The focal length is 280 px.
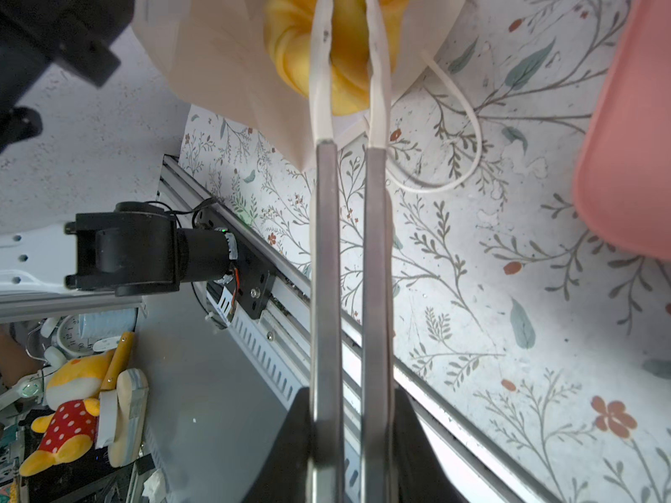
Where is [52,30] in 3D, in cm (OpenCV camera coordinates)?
(-9.0, -6.7, 9.5)

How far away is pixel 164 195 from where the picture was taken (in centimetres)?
57.4

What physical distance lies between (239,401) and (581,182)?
41.1cm

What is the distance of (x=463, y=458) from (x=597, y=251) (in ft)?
0.506

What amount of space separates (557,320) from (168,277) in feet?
1.091

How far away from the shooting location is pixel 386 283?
2.86 inches

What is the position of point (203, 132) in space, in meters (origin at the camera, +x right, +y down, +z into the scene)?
(-0.212, -0.181, 0.467)

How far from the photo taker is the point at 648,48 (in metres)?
0.131

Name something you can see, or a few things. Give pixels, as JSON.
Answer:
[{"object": "yellow ring-shaped fake bread", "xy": [294, 53]}, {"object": "white cord handle", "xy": [479, 143]}]

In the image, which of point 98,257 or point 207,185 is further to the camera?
point 207,185

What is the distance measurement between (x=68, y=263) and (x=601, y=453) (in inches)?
16.32

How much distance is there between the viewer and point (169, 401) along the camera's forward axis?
0.531 metres

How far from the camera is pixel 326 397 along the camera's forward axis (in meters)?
0.069

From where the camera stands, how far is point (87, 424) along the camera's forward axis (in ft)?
1.869

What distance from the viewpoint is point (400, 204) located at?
0.750 feet

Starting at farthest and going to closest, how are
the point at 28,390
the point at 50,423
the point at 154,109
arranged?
the point at 28,390, the point at 50,423, the point at 154,109

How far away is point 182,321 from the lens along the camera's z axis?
1.657 ft

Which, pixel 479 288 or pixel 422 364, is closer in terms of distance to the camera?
pixel 479 288
